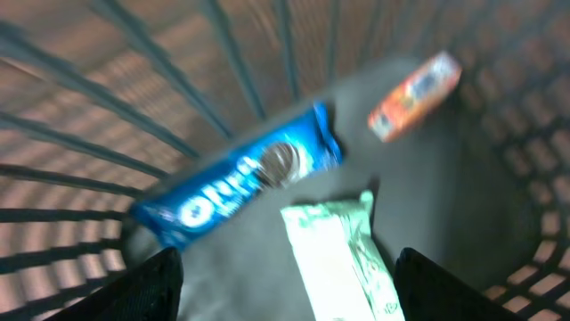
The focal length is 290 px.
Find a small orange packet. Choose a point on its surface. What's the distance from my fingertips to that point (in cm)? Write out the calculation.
Where the fingertips would meet: at (284, 263), depth ≈ 9.5 cm
Small orange packet: at (419, 94), depth ≈ 24.6 cm
Forward = object depth − fingertip depth = 24.6 − 9.5 = 15.1 cm
Right of the fingertips ≈ 11.4 cm
Down from the fingertips ≈ -9.0 cm
Straight-line distance = √(forward² + right² + down²) = √(15.1² + 11.4² + (-9.0)²) = 21.0 cm
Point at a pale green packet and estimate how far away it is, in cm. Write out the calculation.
Position in the image: (347, 279)
Edge pixels: (302, 274), (378, 255)
Size in pixels = √((378 − 302)² + (274 − 255)²) = 78 px
True size ≈ 6.8 cm
Distance = focal length × true size ÷ size in pixels = 290 × 6.8 ÷ 78 = 25.3 cm
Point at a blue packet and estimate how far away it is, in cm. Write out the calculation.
Position in the image: (297, 151)
Edge pixels: (152, 230), (330, 132)
Size in pixels = √((330 − 152)² + (230 − 132)²) = 203 px
True size ≈ 18.4 cm
Distance = focal length × true size ÷ size in pixels = 290 × 18.4 ÷ 203 = 26.3 cm
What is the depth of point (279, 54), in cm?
20.2
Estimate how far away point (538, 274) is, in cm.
23.1
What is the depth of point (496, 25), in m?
0.220
